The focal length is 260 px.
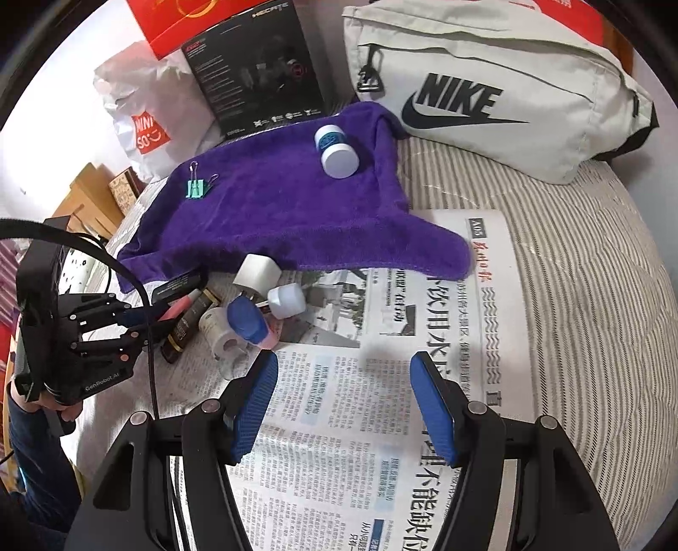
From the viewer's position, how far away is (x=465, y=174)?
0.773 ft

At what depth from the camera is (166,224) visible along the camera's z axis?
30.2 centimetres

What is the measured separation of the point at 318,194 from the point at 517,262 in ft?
0.64

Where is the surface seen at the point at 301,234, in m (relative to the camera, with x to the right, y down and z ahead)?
(-0.031, -0.039, 0.184)

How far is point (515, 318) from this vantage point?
0.488 feet

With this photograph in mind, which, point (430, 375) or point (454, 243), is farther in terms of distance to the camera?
point (454, 243)

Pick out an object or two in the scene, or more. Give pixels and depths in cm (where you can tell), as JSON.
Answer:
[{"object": "black product box", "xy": [258, 68]}, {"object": "grey Nike bag", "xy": [500, 88]}, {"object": "newspaper", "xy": [381, 402], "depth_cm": 14.6}, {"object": "jar", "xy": [340, 152], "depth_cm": 23.0}, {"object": "striped bed cover", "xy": [593, 296]}, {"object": "white Miniso bag", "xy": [143, 123]}]

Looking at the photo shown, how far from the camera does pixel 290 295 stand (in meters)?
0.18

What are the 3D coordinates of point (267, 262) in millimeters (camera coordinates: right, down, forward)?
(-59, -20, 194)

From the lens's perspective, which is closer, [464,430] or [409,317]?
[464,430]

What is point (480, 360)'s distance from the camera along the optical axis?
14.4 cm

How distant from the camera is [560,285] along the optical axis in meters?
0.15

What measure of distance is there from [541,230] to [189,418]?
0.27m

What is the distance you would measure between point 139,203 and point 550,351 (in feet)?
2.21

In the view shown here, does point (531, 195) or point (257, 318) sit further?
point (531, 195)

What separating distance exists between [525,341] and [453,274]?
0.230ft

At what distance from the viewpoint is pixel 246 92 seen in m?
0.33

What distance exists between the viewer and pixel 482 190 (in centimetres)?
22.0
